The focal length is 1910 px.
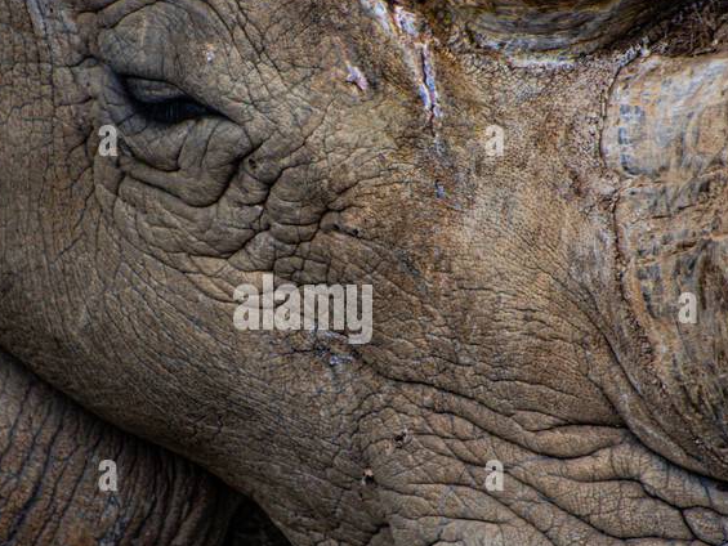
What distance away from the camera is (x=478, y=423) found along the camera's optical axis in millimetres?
3476

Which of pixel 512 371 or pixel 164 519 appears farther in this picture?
pixel 164 519

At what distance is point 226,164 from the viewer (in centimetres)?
355

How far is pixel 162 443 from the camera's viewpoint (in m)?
3.92

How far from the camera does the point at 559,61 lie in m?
3.27

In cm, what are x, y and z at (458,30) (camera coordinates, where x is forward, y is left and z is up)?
(332, -16, 42)

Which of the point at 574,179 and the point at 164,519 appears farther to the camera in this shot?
the point at 164,519

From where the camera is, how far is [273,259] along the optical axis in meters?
3.56

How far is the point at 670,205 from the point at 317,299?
0.75m

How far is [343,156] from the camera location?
343 cm

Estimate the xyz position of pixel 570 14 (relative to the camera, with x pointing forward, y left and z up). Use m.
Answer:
(3.22, -0.34, 0.43)

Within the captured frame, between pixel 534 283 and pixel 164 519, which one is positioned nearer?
pixel 534 283

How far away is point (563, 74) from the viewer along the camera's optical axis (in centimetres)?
326

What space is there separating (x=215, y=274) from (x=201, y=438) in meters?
0.38

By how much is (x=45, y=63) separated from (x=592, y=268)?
3.89ft

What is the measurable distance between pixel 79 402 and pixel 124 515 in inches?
10.4

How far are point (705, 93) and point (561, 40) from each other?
29 cm

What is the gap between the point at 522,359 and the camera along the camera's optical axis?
3392 mm

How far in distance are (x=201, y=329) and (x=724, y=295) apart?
107 cm

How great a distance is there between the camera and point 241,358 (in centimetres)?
363

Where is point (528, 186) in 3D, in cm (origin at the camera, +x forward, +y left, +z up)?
(329, -28, 15)
